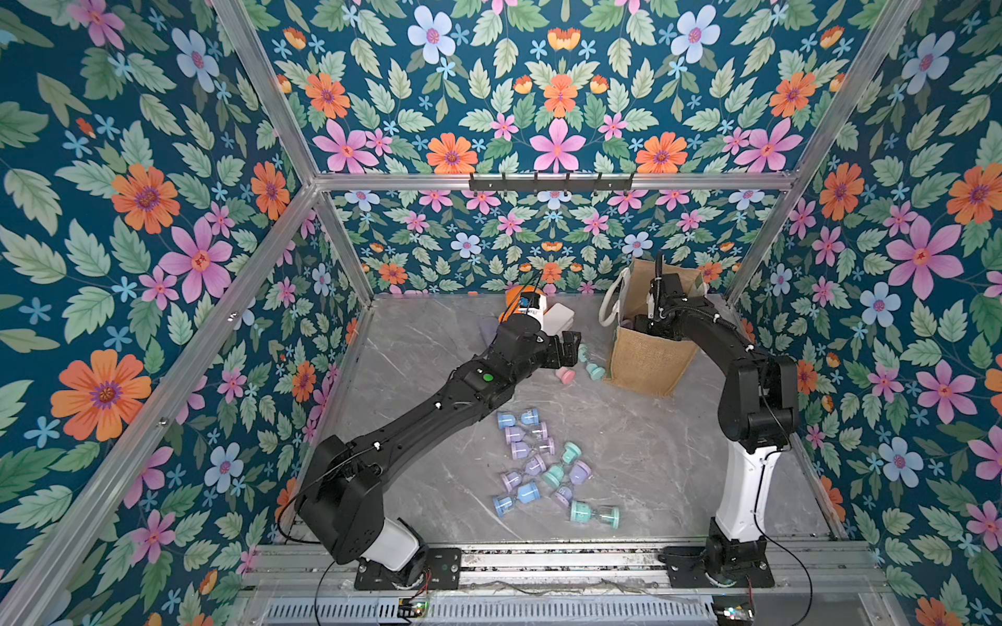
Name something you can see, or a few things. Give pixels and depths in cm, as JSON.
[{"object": "purple hourglass", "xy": [511, 479], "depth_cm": 83.2}, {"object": "blue hourglass", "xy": [496, 500], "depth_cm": 80.7}, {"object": "teal hourglass", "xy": [572, 451], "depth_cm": 88.3}]
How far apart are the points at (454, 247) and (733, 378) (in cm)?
82.9
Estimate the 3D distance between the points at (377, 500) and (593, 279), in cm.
94.8
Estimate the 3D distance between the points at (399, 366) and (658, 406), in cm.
70.7
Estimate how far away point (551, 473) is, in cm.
84.5
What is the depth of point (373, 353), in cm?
109.5
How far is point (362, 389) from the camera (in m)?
1.017
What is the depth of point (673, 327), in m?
0.759
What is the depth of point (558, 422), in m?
0.959
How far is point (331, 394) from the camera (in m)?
1.063
